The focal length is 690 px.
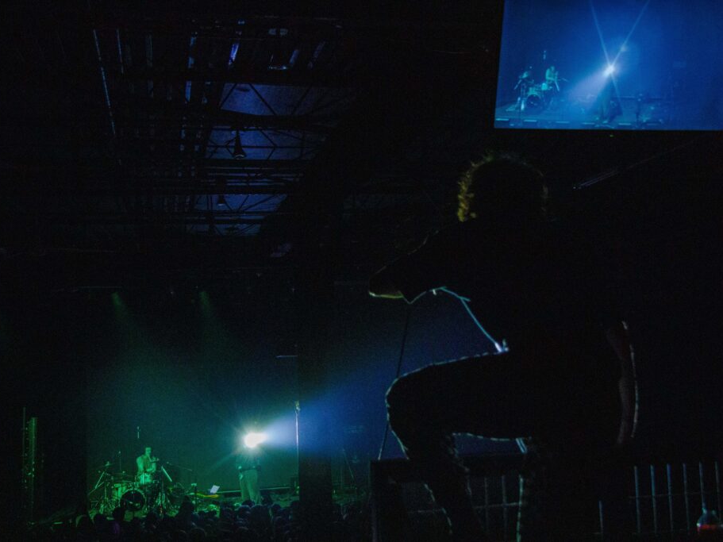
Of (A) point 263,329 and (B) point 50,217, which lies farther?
(A) point 263,329

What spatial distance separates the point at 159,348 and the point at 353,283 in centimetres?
493

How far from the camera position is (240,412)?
17034 millimetres

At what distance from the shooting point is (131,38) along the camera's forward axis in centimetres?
541

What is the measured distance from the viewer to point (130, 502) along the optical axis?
45.2 ft

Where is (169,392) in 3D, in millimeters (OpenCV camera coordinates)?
(-4666, 2951, 16787)

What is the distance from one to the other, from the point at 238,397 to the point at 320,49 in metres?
12.7

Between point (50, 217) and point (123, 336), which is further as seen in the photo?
point (123, 336)

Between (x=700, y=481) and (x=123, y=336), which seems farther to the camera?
(x=123, y=336)

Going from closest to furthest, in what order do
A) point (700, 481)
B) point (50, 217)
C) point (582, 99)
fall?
point (700, 481), point (582, 99), point (50, 217)

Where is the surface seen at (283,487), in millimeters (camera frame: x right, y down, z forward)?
(-1872, 5216, 16600)

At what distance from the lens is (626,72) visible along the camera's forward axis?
139 inches

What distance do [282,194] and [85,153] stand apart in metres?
2.70

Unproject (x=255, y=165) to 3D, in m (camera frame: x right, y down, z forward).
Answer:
(-1.33, -1.34, 8.73)

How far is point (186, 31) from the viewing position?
4650 millimetres

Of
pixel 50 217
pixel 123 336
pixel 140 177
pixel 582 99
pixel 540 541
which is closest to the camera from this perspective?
pixel 540 541

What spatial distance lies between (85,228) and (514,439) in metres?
11.2

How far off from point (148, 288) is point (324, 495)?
7633 millimetres

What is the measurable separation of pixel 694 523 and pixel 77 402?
14788 millimetres

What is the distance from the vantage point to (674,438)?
947 cm

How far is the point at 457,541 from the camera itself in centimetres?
192

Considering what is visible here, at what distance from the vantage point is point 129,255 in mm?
11692

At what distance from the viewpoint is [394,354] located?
16539mm
